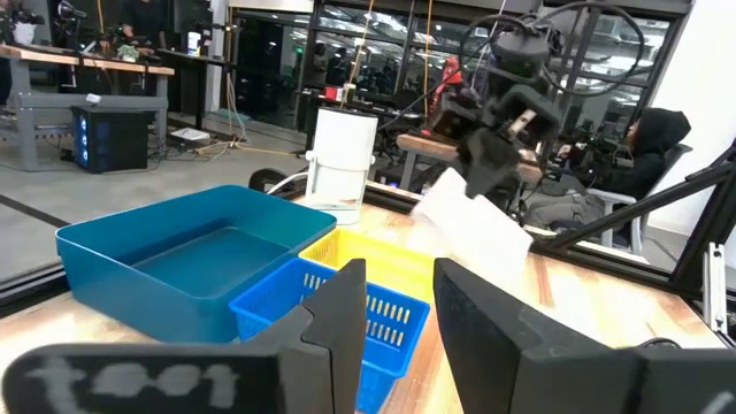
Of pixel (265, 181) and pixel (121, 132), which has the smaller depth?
pixel (265, 181)
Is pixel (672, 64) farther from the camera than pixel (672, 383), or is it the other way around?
pixel (672, 64)
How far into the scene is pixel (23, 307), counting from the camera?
roughly 33.3 centimetres
